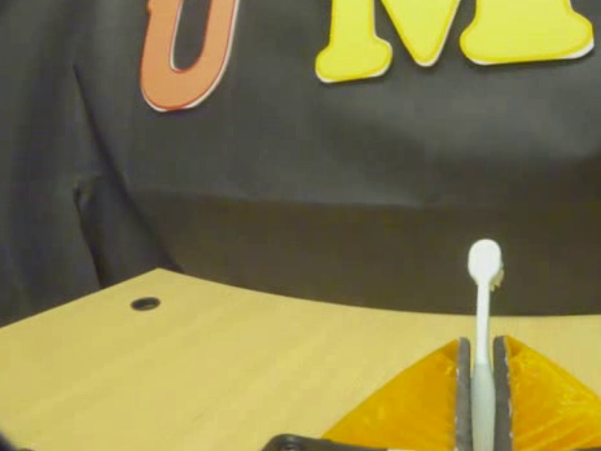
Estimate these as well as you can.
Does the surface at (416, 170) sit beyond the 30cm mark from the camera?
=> yes
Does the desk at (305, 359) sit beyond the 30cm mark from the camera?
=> yes
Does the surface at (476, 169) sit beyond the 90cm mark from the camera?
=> no
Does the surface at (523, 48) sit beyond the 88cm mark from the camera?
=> no
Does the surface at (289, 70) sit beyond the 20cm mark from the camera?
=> yes
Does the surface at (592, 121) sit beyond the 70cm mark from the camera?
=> no
